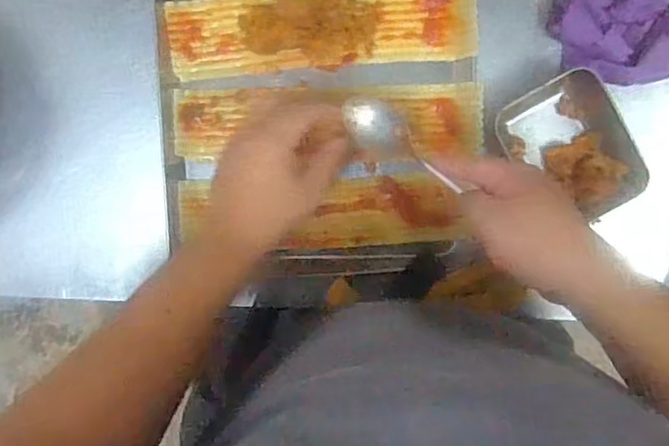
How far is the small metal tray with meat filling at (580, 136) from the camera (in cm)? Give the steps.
Endpoints: (536, 88), (607, 214)
Actual size ~ 14.0 cm
Size in the image = sqrt((607 - 536)**2 + (214 - 88)**2) = 145 px
Focal length ~ 590 px
Depth = focal length * actual size / size in the image = 590 * 14.0 / 145 = 57.0 cm
